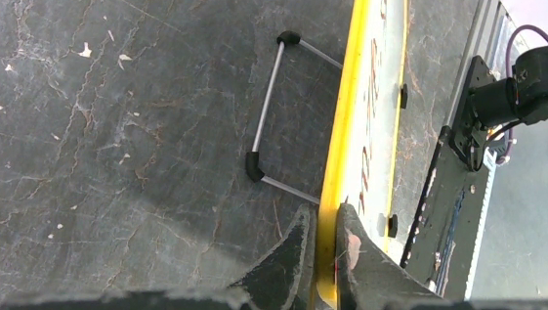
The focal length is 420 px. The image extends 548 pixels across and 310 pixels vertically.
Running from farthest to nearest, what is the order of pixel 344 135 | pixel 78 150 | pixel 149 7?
1. pixel 149 7
2. pixel 78 150
3. pixel 344 135

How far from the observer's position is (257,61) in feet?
1.280

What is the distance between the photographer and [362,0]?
6.68 inches

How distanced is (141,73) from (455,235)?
0.410m

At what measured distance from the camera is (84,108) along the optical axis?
29.9 centimetres

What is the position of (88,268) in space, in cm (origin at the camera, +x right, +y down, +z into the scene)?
(-11.4, 7.1, 27.8)

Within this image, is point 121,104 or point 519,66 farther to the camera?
point 519,66

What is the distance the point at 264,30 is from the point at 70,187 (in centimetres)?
21.7

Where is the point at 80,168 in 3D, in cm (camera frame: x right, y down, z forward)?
(-12.2, 0.9, 28.9)

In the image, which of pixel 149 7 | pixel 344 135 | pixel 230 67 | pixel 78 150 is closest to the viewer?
pixel 344 135

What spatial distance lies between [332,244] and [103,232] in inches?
8.80

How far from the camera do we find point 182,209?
1.051 feet

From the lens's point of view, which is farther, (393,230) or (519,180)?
(519,180)

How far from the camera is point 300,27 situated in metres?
0.432

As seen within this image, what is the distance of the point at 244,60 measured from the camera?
38.3 centimetres

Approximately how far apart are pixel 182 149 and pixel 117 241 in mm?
80

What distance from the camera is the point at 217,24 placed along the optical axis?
0.374 meters

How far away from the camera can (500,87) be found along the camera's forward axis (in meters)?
0.558

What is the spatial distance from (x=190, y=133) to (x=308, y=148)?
0.384 ft

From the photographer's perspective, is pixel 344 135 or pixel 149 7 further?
pixel 149 7

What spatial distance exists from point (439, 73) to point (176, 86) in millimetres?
393

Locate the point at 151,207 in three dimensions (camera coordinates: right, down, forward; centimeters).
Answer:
(-8.4, 3.7, 30.8)

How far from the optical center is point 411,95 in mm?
524
